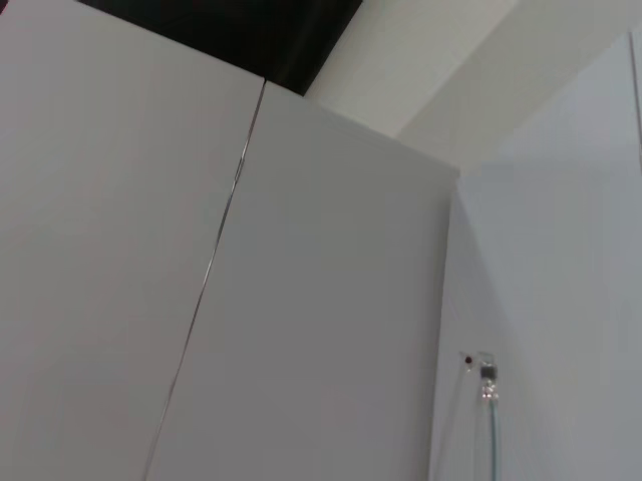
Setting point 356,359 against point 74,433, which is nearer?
point 74,433

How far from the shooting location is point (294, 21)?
2728 millimetres

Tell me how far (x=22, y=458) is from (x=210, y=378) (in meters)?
0.229

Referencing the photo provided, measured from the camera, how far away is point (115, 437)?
0.737 metres

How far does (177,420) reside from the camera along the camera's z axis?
0.770 meters

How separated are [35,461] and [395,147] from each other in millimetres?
694

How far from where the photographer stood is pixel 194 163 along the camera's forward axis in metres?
0.875

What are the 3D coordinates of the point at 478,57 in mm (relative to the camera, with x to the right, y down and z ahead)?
(313, -384, 1268)

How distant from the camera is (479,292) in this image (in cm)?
87.9

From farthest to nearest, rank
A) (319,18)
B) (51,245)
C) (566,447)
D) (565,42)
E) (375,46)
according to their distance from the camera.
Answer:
(319,18) > (375,46) > (565,42) > (51,245) > (566,447)

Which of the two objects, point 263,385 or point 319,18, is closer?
point 263,385

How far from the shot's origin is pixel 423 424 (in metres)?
0.903

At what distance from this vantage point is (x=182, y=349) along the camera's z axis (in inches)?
31.39

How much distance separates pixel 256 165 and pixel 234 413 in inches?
14.12

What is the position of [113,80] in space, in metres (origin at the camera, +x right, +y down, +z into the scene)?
(-0.301, -0.228, 0.861)

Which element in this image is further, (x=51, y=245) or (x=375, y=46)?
(x=375, y=46)

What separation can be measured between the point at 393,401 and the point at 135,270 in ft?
1.350

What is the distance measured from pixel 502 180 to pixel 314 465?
48.9 centimetres

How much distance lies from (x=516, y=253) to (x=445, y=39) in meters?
0.821

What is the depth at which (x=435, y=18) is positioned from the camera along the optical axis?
1.580m

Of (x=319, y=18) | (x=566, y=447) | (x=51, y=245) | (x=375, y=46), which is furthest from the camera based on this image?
(x=319, y=18)

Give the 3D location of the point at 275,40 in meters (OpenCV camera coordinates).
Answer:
(-0.248, -0.955, 2.884)

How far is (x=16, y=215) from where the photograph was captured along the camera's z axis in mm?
768
